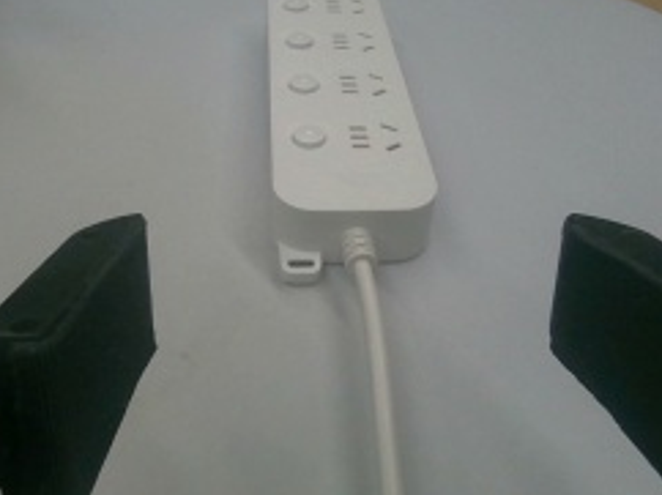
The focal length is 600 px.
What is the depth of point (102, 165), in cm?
28.9
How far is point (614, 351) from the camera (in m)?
0.09
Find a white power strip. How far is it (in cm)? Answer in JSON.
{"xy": [354, 176], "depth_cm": 24.1}
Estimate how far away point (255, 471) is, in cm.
18.7
